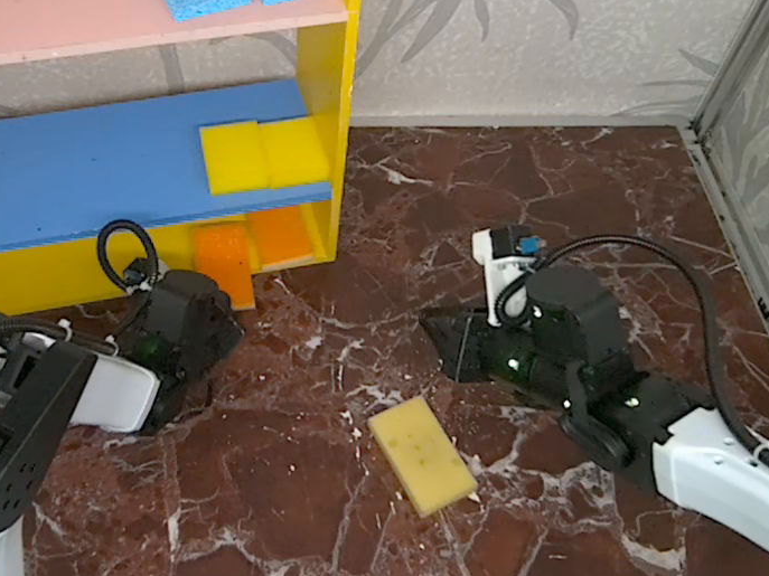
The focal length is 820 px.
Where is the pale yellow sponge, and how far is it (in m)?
(416, 445), 0.899 m
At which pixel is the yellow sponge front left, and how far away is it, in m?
(236, 158), 0.969 m
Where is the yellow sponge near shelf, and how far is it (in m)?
(296, 157), 0.973 m
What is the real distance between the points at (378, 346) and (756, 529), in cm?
50.4
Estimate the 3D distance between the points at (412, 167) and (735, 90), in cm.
48.5
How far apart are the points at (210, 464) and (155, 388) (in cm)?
21.7
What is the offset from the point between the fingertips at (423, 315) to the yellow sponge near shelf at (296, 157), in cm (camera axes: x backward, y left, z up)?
-12.8, 12.8, 16.9
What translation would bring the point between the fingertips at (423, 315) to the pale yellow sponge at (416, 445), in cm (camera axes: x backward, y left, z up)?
-5.4, -0.2, -15.0
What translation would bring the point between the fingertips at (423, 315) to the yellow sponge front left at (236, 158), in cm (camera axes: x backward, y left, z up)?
-12.4, 19.8, 16.7
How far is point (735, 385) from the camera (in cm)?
97.4
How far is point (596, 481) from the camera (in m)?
0.897
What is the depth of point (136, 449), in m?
0.914
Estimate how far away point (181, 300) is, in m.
0.783
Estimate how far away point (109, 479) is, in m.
0.897
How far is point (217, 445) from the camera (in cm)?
92.2
